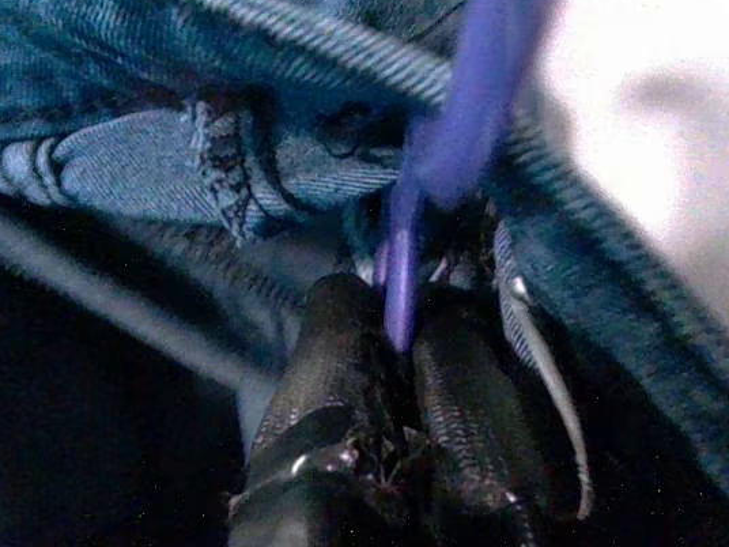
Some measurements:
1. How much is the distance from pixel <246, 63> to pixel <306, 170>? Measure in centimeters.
2.2
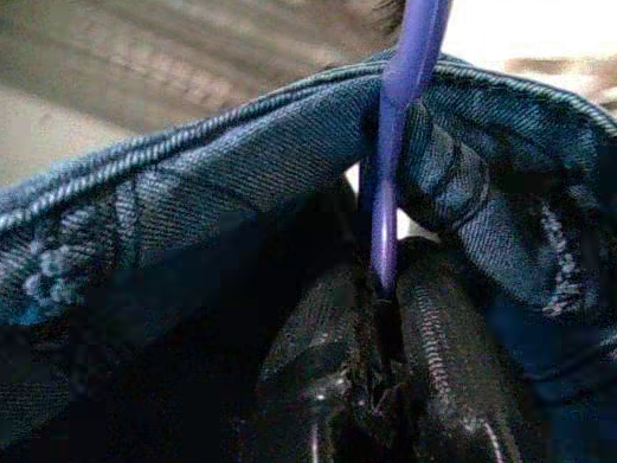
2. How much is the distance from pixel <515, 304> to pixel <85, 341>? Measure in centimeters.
8.6
